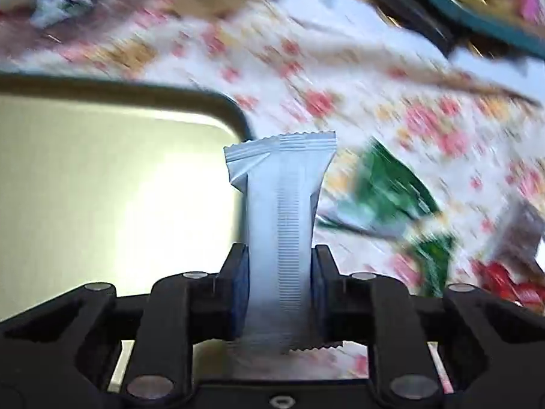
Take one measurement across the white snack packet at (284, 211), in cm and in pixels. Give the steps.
Real span ≈ 7.0 cm
Endpoints: (279, 135), (295, 346)
Apparent span = √((295 − 279)² + (346 − 135)²) = 212 px
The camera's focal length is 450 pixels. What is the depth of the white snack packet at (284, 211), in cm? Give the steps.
Depth = focal length × real span ÷ apparent span = 450 × 7.0 ÷ 212 = 14.9 cm
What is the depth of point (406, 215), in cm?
27.5
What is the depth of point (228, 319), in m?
0.100
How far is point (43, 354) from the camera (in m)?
0.062
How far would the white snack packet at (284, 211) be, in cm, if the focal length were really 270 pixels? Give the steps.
Depth = focal length × real span ÷ apparent span = 270 × 7.0 ÷ 212 = 8.9 cm
